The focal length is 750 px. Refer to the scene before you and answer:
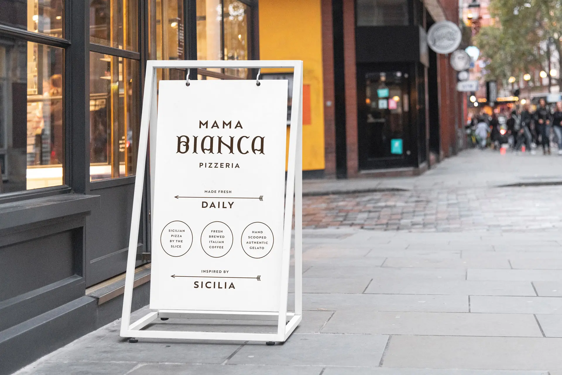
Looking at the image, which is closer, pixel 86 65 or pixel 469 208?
pixel 86 65

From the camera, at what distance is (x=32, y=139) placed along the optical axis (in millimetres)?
4539

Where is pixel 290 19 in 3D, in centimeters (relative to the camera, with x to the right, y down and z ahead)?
(25, -435, 1941)

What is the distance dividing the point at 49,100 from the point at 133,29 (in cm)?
135

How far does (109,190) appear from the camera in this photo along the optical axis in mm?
5438

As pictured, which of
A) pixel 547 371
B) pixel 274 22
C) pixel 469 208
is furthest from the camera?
pixel 274 22

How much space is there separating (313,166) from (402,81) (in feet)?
10.8

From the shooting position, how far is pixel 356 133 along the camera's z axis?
19.5 metres

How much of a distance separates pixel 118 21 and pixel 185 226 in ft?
6.12

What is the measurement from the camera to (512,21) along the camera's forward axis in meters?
49.2

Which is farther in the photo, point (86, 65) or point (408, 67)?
point (408, 67)

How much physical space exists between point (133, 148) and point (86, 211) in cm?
125

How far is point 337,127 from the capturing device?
19.5 m

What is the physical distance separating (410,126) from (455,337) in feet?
51.9

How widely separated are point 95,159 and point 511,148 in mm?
32518

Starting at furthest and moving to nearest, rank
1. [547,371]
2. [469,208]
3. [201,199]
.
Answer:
[469,208]
[201,199]
[547,371]

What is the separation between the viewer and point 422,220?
38.7ft

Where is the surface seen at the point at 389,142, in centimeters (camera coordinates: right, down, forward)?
(290, -121, 2006)

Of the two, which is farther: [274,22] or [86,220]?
[274,22]

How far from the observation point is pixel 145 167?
216 inches

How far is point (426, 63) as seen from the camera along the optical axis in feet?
76.8

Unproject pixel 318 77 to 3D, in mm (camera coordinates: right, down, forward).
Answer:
(977, -2848, 19422)

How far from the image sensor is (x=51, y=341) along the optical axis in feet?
14.6
